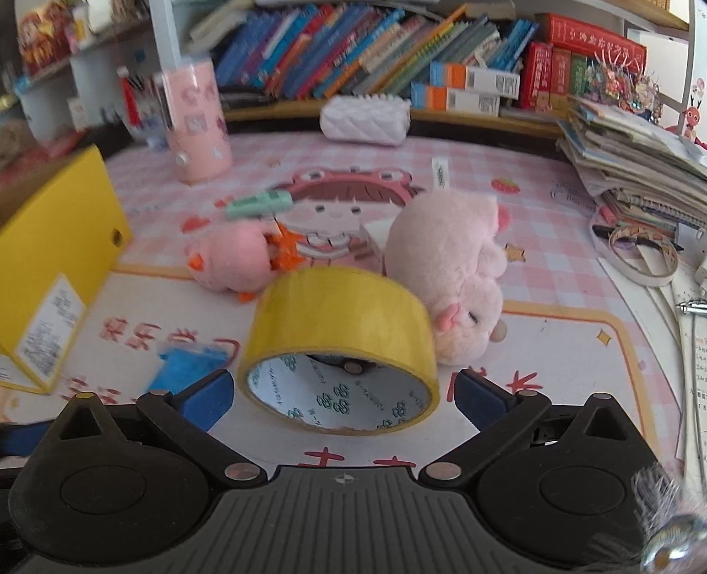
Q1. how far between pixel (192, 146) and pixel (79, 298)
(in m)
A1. 0.244 m

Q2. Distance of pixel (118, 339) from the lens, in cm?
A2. 22.4 cm

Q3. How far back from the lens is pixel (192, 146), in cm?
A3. 38.2 cm

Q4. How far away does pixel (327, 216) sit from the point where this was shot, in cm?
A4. 33.0 cm

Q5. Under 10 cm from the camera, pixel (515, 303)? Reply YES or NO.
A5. NO

